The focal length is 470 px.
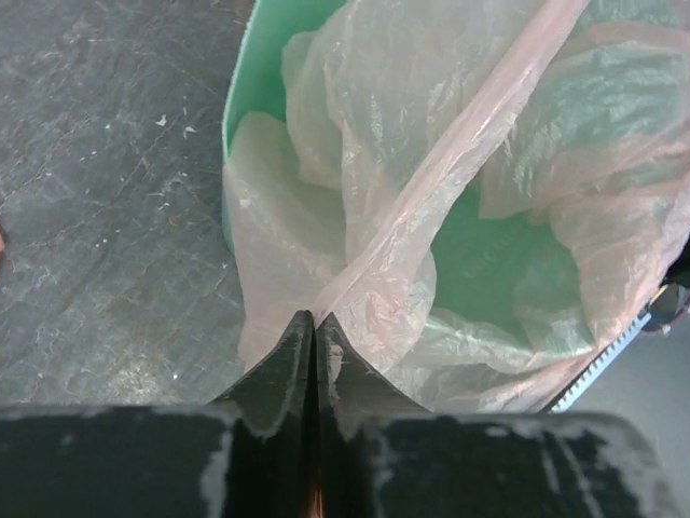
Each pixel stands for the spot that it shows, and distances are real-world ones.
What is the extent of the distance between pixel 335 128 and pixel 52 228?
1.014ft

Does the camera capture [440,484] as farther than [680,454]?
No

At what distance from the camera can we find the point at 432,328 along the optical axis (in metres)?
0.19

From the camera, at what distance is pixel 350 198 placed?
17.4 cm

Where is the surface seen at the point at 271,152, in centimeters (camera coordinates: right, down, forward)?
(-3.1, -4.3, 19.0)

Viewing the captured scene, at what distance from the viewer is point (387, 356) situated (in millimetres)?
174

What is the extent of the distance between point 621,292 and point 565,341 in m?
0.04

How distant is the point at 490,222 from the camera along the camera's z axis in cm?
26.5

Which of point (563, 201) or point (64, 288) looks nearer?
point (563, 201)

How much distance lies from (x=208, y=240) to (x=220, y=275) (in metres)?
0.03

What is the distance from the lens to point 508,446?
32 millimetres

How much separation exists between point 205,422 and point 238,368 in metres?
0.40

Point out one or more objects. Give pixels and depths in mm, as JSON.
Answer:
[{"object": "bag", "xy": [459, 140], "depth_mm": 151}]

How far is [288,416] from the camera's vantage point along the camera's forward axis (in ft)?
0.23

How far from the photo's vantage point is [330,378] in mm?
89

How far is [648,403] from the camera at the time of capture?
55.1cm

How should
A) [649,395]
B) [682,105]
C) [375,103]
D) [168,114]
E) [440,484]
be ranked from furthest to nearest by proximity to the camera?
[649,395] → [168,114] → [682,105] → [375,103] → [440,484]

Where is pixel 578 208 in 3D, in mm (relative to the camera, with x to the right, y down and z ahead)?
(117, -25, 239)
